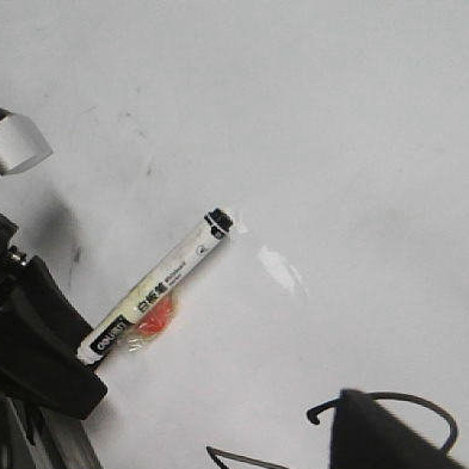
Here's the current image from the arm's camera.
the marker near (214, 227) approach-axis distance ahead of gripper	195 millimetres
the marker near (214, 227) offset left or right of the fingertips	20 millimetres to the right
